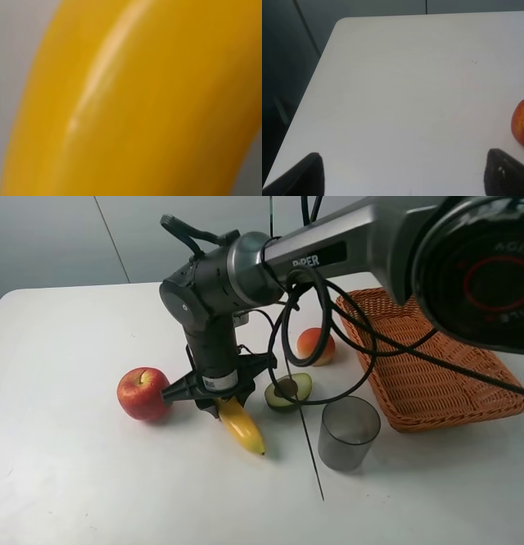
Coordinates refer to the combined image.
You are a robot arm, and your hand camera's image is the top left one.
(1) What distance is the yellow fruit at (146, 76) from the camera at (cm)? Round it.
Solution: 7 centimetres
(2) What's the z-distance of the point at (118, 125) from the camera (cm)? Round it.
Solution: 7 centimetres
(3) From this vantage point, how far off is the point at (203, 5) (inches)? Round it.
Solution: 3 inches
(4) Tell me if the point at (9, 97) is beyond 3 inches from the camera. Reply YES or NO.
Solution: YES
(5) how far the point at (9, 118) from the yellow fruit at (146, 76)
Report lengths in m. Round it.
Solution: 0.06 metres
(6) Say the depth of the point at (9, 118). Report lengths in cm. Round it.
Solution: 12 centimetres
